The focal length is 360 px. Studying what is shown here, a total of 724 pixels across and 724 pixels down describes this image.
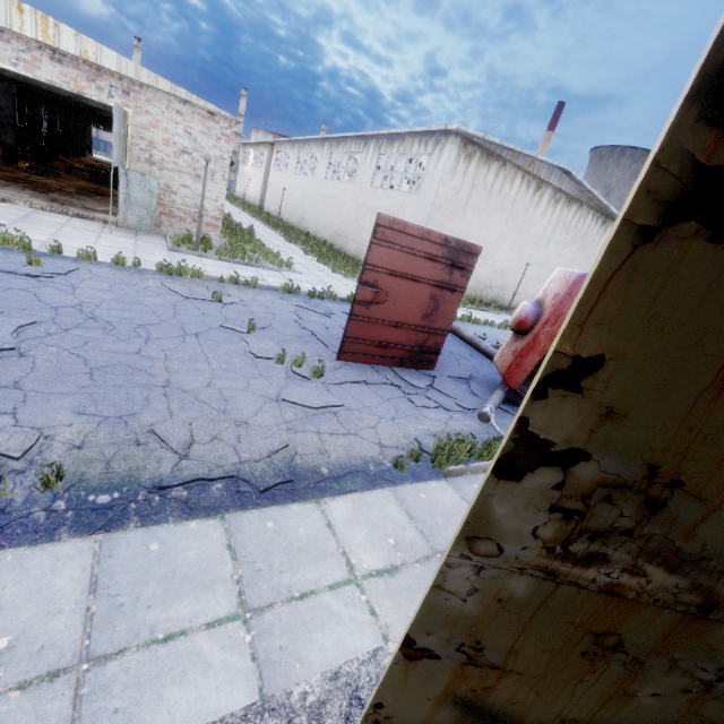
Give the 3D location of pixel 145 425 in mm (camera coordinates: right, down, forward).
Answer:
(-2611, 770, 4363)

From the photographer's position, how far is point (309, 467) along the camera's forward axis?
178 inches

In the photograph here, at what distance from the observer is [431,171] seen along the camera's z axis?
19.0 meters

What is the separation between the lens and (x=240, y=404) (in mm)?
5355

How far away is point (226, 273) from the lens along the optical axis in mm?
12242

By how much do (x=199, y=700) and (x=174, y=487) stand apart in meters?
1.84

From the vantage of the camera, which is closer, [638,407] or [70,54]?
[638,407]

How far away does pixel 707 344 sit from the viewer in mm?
1020

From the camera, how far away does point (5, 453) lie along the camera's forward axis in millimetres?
3363

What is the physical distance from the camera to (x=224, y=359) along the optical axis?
6.52m

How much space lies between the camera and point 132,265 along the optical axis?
9820mm

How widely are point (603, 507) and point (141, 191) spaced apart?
53.2 feet

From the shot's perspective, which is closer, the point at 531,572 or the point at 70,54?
the point at 531,572

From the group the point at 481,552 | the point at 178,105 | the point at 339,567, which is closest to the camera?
the point at 481,552

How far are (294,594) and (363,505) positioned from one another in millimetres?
1338

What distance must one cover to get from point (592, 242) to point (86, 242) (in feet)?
97.7

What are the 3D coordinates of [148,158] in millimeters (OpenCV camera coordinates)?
(-8081, -7695, 13719)

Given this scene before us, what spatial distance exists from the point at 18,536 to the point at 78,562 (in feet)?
1.76

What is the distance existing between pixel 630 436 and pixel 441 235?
689cm

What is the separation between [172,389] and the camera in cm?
520

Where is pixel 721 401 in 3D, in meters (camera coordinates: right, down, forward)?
(1.07, 0.12, 1.08)

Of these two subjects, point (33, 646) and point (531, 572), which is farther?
point (33, 646)

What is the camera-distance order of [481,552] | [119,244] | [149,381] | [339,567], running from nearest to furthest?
[481,552]
[339,567]
[149,381]
[119,244]
